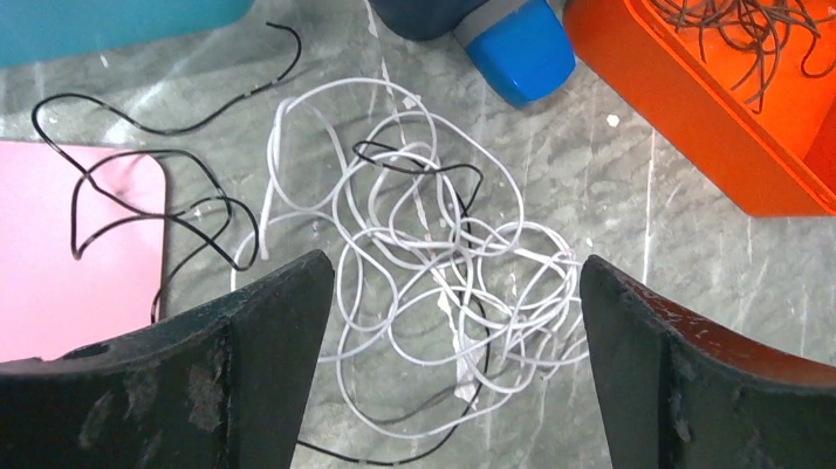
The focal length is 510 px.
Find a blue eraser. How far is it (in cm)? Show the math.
Position in the image: (512, 39)
Edge pixels: (481, 73), (558, 21)
Size in the image = √((558 - 481)² + (73 - 21)²) = 93 px
Physical size ≈ 4.5 cm
Distance from the camera = focal length × physical size / size in the image = 510 × 4.5 / 93 = 24.7 cm
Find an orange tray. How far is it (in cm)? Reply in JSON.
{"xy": [799, 179], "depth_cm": 25.2}
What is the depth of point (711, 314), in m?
0.295
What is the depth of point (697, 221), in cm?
29.4
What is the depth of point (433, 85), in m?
0.245
